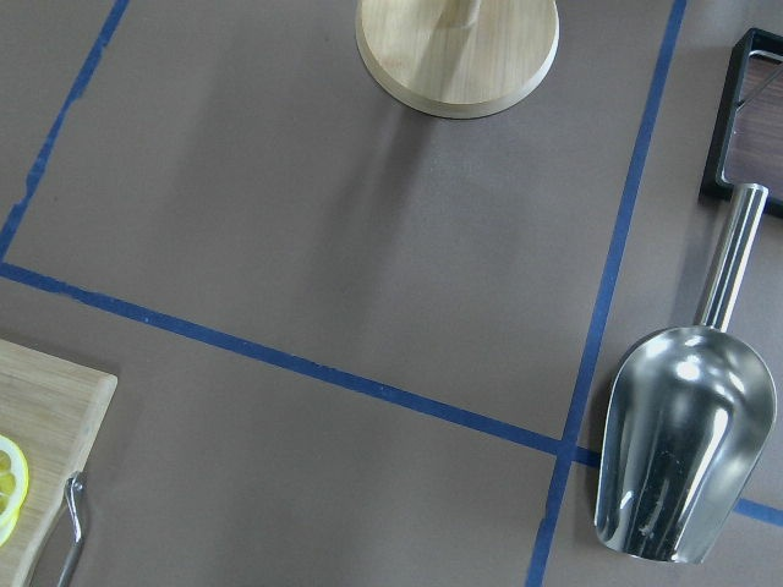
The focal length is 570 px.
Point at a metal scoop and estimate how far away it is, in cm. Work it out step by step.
Location: (679, 451)
Edges: (660, 561), (738, 186)
Size in the image = √((738 − 660)² + (561 − 186)²) = 383 px
True size ≈ 23.2 cm
Depth = focal length × true size / size in the image = 570 × 23.2 / 383 = 34.5 cm
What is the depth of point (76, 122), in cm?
39.8
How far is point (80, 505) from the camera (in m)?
0.344
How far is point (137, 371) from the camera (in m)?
0.365
